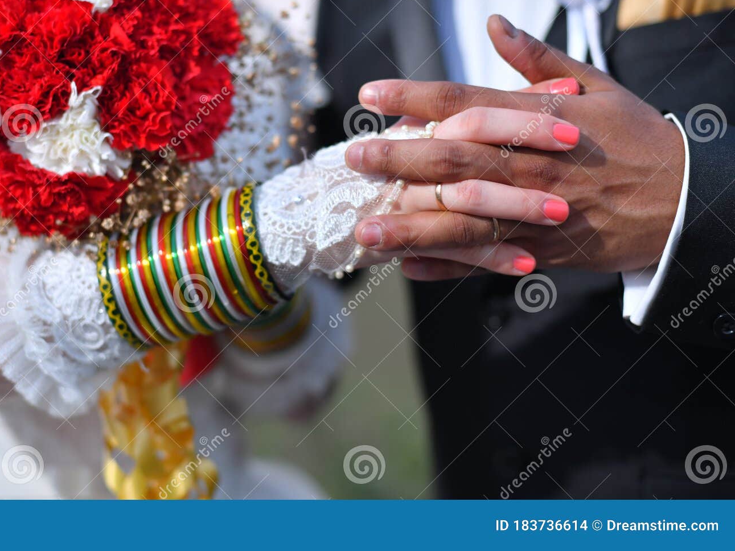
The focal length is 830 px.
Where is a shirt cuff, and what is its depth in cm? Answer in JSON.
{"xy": [656, 276], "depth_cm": 47.2}
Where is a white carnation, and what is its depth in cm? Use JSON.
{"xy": [74, 141], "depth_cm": 46.7}
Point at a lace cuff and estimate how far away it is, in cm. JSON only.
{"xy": [48, 325], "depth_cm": 49.2}
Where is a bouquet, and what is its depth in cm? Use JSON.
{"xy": [86, 128], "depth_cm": 46.9}
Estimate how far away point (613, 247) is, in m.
0.477
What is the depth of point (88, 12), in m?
0.471
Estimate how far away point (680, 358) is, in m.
0.548
